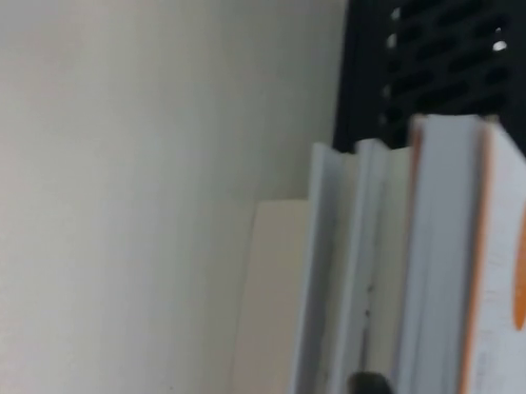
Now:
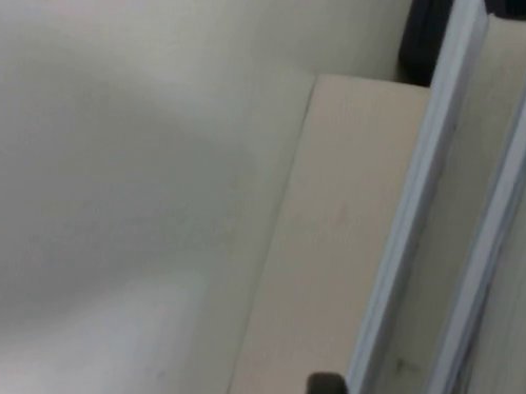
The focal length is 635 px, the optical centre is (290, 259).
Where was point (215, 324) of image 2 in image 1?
[207, 363]
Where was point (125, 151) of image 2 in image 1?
[132, 253]
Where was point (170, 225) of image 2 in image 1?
[165, 296]
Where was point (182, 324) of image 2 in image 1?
[182, 360]
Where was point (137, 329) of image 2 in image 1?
[150, 359]
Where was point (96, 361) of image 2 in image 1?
[126, 377]
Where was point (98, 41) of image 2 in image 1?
[110, 198]
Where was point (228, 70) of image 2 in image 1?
[192, 203]
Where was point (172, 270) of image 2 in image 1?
[170, 324]
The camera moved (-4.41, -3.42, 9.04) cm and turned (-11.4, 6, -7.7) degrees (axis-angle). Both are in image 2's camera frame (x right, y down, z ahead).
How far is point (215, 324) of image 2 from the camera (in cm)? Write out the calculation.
In image 1: (207, 363)
Lens distortion: small
Without the rotation = (207, 363) rotated by (11.4, -6, 7.7) degrees = (135, 220)
Disparity in y = 220 - 324 = -104 px
Pixels from centre = 220 - 259 = -39 px
Depth = (focal length · move down - pixels from centre · move ahead) / disparity = (635 · (-3.42) - (-39) · 9.04) / (-104) = (-2171.7 - (-352.56)) / (-104) = -1819.14 / (-104) = 17.5 cm
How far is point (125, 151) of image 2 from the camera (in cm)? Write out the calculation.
In image 1: (132, 253)
Lens distortion: small
Without the rotation = (132, 253) rotated by (11.4, -6, 7.7) degrees = (65, 95)
Disparity in x = 65 - 125 = -60 px
Pixels from centre = 65 - 290 = -225 px
Depth = (focal length · move right - pixels from centre · move ahead) / disparity = (635 · (-4.41) - (-225) · 9.04) / (-60) = (-2800.35 - (-2034)) / (-60) = -766.35 / (-60) = 12.8 cm
